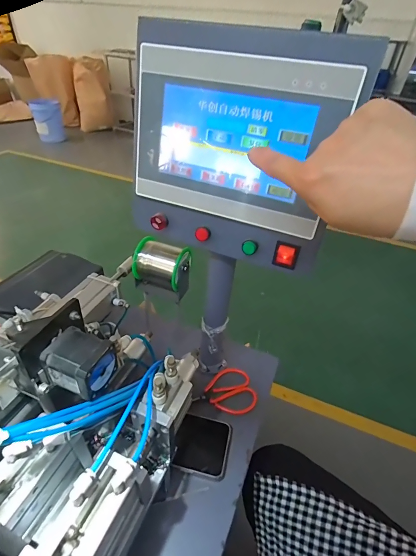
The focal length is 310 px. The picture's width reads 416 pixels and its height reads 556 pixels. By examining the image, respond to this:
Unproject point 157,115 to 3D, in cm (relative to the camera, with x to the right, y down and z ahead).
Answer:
(-5.2, -16.9, 32.5)

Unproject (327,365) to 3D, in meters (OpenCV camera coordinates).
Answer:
(0.516, 0.378, 1.342)

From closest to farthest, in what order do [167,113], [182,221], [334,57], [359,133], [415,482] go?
[359,133] → [334,57] → [167,113] → [182,221] → [415,482]

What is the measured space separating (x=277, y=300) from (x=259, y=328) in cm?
17.4

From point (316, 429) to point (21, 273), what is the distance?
1.17 m

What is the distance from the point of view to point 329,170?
0.664ft

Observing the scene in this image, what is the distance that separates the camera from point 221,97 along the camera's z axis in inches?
11.60

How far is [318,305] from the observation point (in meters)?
1.26

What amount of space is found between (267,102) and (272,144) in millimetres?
36

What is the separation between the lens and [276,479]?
486 millimetres

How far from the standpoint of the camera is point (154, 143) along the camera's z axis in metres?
0.34

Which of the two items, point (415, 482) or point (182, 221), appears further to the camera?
point (415, 482)

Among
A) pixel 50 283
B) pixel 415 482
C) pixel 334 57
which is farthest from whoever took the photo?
pixel 415 482

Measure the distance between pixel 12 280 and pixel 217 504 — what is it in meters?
0.47

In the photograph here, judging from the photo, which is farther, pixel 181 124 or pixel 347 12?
pixel 181 124

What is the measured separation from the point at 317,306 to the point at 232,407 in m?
0.89

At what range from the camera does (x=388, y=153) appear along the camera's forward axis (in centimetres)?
18.6

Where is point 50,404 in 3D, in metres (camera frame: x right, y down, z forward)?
(-0.169, 0.135, 0.332)

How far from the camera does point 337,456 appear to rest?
3.817 feet

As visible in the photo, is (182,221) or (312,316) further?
(312,316)

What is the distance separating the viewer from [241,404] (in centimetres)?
49.6

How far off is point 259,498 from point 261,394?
78.3 centimetres

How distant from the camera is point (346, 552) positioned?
408 millimetres
